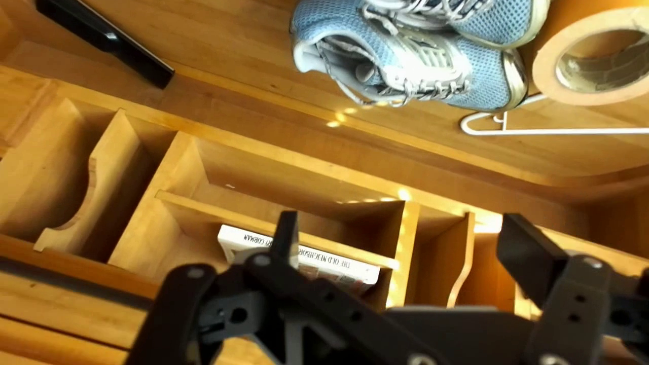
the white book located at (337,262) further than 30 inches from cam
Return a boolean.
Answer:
false
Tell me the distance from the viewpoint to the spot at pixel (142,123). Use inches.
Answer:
16.9
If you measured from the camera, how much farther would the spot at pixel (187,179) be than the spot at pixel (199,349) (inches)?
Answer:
14.3
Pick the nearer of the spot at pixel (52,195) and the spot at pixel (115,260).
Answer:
spot at pixel (115,260)
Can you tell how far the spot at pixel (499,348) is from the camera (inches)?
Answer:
3.3
